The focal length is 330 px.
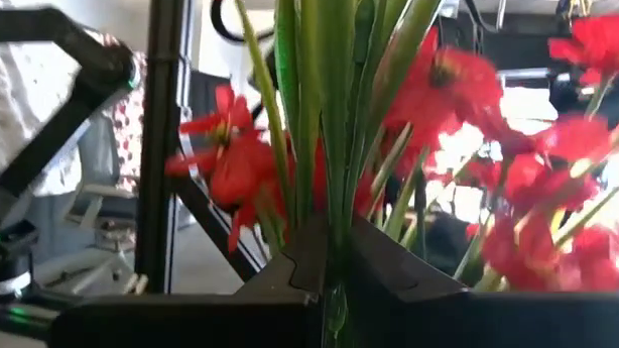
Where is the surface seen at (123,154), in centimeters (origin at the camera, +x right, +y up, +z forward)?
(-160.8, 16.6, 279.4)

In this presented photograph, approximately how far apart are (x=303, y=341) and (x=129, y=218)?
7.283 feet

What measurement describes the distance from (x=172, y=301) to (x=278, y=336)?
0.47 inches

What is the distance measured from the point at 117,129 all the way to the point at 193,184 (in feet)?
9.287

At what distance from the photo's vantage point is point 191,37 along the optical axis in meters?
0.349

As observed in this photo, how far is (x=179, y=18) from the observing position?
0.335 metres

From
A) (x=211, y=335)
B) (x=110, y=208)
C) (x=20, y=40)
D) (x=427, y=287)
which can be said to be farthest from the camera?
(x=110, y=208)

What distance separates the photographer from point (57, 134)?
15.48 inches

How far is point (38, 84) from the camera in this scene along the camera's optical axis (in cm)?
204.6

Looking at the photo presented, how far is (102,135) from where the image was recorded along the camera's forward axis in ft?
7.494

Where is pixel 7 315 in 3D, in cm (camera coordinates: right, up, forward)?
(-38.0, -17.8, 40.7)

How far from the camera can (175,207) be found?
35.6 centimetres

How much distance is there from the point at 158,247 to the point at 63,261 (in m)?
2.567

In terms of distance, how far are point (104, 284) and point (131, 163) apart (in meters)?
1.171

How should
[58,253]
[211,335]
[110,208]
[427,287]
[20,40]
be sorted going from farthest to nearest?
[58,253] > [110,208] > [20,40] > [427,287] > [211,335]

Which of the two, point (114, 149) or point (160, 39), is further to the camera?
point (114, 149)

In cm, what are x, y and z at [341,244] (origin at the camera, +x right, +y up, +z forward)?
(0.9, -2.0, 9.2)

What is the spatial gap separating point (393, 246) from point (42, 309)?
54.6 centimetres

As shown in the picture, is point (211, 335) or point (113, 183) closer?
point (211, 335)

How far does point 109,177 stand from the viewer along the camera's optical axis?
2.334 meters

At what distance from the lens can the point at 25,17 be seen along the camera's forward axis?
12.48 inches

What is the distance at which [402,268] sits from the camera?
0.067 meters

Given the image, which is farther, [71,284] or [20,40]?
[71,284]
